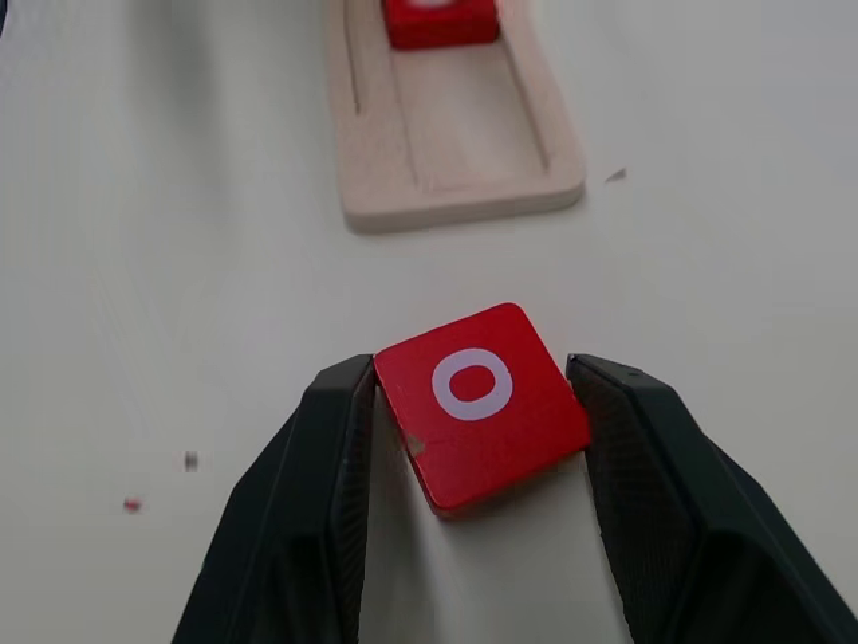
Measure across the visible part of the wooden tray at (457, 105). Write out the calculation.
Actual span ≈ 6.2 cm
Opposite edges: (333, 119), (561, 94)
Span in the image = √((561 − 333)² + (119 − 94)²) = 229 px
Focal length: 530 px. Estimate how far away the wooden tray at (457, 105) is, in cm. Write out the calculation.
Depth = focal length × actual span / span in the image = 530 × 6.2 / 229 = 14.3 cm
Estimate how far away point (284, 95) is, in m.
0.151
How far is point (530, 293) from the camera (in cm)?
12.4
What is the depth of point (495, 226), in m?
0.134
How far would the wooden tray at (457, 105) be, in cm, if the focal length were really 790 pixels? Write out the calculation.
Depth = focal length × actual span / span in the image = 790 × 6.2 / 229 = 21.4 cm
